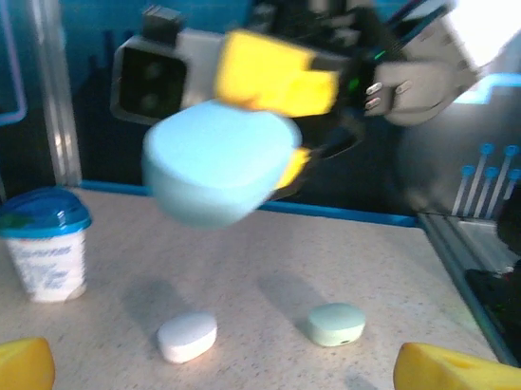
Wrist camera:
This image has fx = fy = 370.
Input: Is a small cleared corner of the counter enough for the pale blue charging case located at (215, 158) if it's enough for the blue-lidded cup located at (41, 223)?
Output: yes
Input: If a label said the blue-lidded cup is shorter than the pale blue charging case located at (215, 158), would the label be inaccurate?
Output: yes
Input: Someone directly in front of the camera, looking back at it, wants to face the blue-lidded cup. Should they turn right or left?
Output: right
